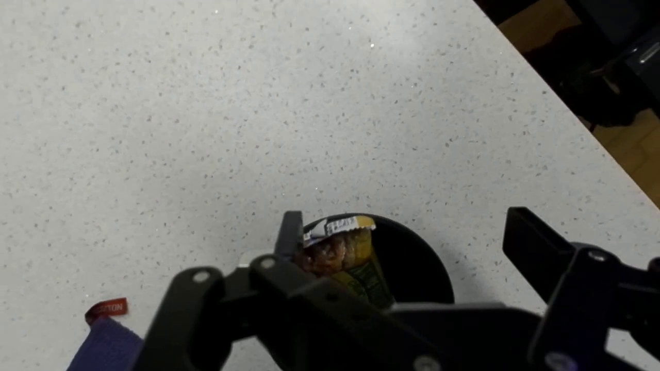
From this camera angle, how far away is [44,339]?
0.303 meters

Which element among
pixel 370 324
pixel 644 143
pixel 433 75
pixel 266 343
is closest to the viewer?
pixel 370 324

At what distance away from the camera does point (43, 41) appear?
269 millimetres

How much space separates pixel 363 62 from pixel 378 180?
0.276 feet

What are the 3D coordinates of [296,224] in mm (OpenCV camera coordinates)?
(-13, 14, 141)

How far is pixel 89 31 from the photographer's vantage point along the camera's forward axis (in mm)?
267

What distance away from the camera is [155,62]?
0.269 metres

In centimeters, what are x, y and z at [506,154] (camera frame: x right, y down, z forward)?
(12.5, -2.3, 27.2)

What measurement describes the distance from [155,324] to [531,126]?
0.875ft

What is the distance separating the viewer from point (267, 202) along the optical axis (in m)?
0.282

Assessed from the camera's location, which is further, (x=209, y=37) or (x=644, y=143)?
(x=644, y=143)

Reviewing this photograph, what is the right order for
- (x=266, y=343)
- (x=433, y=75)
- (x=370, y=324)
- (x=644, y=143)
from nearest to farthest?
(x=370, y=324) < (x=266, y=343) < (x=433, y=75) < (x=644, y=143)

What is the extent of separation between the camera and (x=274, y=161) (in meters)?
0.277

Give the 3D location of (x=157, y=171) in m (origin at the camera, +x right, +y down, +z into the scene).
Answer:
(-0.130, -0.011, 0.281)

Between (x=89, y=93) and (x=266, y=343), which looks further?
(x=89, y=93)

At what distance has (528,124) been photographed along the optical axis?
0.880 ft

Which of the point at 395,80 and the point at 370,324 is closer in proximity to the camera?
the point at 370,324

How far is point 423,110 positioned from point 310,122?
3.19 inches

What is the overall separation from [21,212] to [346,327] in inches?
12.46

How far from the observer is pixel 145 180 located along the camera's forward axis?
28.2 cm

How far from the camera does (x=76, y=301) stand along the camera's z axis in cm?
29.8

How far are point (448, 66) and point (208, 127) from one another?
0.176m

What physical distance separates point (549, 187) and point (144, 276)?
312 mm
